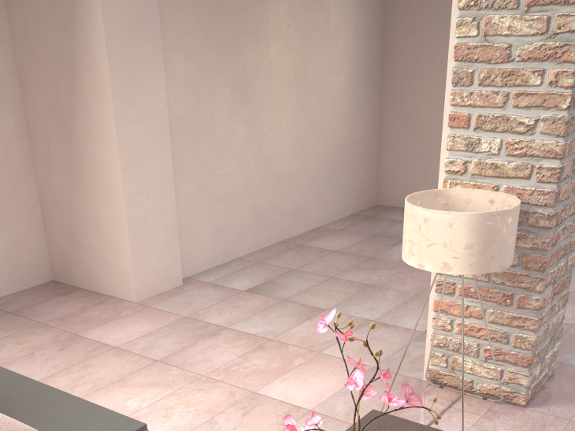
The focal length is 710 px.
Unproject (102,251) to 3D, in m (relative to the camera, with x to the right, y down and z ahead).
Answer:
(-1.06, 0.21, 4.15)

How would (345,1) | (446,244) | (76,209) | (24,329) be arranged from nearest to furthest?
(446,244) → (24,329) → (76,209) → (345,1)

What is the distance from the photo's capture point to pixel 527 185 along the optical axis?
2.65m

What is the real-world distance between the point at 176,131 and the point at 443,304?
2079mm

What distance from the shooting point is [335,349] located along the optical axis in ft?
11.1

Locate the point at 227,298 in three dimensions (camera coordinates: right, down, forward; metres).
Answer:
(-0.35, 0.47, 4.12)

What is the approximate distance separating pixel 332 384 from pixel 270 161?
2367mm

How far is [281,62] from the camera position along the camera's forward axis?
508 centimetres

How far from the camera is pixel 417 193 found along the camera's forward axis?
2.69m

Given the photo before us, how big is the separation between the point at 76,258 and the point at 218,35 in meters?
1.55

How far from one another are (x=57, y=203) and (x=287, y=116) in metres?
1.72

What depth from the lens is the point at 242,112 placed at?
4.80 meters

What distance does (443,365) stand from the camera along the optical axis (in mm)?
2955

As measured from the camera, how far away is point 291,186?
533 centimetres

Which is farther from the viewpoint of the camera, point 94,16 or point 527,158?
point 94,16

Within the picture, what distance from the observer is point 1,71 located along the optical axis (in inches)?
164

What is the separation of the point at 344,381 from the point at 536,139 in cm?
121

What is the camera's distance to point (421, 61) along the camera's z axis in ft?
19.6

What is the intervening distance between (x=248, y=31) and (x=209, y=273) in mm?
1487

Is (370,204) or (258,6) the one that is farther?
(370,204)

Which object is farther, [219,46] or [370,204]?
[370,204]

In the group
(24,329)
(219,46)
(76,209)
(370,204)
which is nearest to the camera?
(24,329)

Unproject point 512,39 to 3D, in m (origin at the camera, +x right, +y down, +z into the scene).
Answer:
(0.75, -0.56, 2.61)
